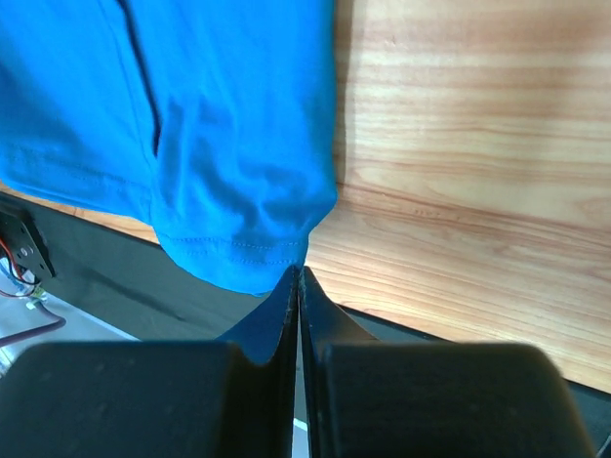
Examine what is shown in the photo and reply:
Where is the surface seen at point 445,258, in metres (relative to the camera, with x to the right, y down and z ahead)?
(0.055, 0.012, 0.149)

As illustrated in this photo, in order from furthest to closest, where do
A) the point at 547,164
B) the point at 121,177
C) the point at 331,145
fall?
1. the point at 121,177
2. the point at 331,145
3. the point at 547,164

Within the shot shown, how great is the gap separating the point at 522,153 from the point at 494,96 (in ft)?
0.066

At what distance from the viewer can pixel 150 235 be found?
0.249 m

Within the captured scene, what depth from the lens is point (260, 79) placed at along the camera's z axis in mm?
142

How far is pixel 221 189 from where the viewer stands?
17.3cm

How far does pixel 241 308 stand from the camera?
0.234 meters

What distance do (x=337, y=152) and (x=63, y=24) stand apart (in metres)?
0.153

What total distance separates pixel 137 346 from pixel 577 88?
0.123m

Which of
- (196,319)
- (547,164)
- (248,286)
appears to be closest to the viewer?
(547,164)

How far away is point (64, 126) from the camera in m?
0.215

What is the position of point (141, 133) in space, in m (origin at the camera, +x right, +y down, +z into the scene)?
(-0.084, -0.049, 0.191)

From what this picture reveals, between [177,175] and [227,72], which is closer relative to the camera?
[227,72]

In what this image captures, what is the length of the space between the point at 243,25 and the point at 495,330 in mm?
154

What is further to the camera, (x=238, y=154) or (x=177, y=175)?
(x=177, y=175)

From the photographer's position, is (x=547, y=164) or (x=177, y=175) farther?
(x=177, y=175)

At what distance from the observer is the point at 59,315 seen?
40.6 cm

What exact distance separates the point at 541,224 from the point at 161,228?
6.55 inches

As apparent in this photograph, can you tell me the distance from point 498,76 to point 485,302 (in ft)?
0.280

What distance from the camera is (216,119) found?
165mm

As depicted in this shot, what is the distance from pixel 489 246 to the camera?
138 millimetres

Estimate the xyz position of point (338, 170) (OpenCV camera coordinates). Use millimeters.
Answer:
(13, -24, 153)

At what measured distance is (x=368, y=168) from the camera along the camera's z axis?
146 millimetres
